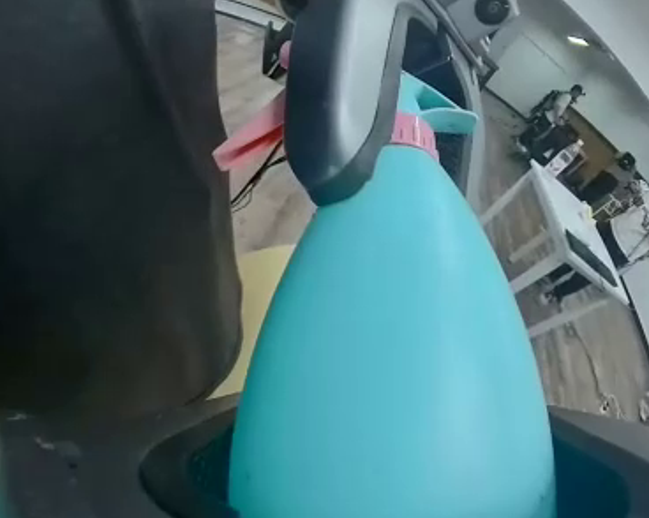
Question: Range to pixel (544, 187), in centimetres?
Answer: 117.3 cm.

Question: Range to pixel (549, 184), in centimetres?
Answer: 122.5 cm.

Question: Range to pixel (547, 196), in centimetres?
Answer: 110.8 cm.

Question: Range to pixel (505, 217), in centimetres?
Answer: 233.3 cm.

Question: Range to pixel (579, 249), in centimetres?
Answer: 86.4 cm.

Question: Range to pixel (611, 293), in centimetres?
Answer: 82.8 cm.

